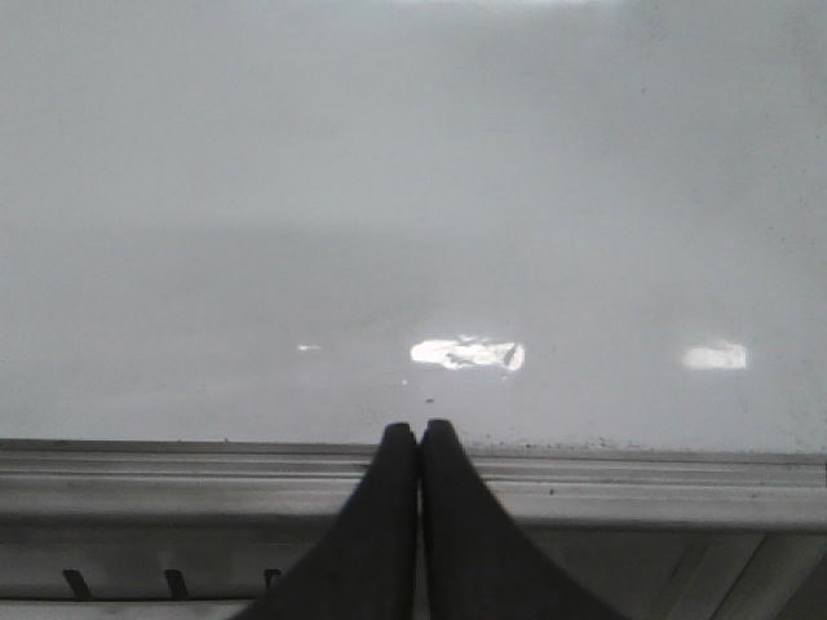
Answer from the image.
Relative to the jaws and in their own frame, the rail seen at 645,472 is 0.060 meters right, 0.032 meters down and 0.043 meters forward.
